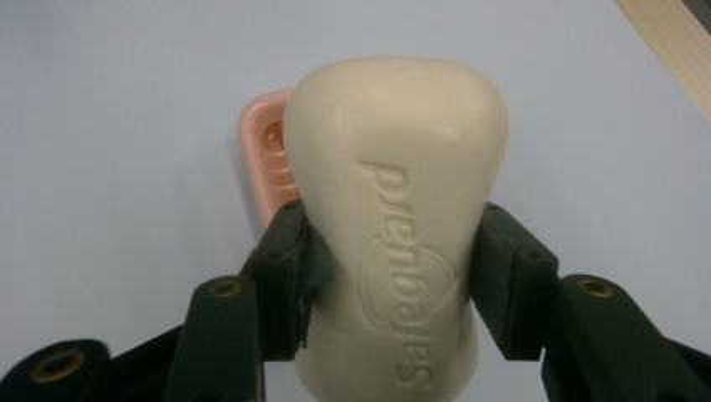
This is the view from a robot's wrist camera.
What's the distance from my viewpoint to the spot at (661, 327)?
20.4 centimeters
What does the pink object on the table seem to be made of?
Plastic, by the look of it
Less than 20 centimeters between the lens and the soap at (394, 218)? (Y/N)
Y
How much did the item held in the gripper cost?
The photo doesn't show what it cost, so I can't tell.
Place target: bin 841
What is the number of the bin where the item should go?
Bin 841
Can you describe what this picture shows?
A dark two-fingered gripper holds a cream-coloured bar of Safeguard soap above a pale surface, with a pink dish partly hidden behind it.
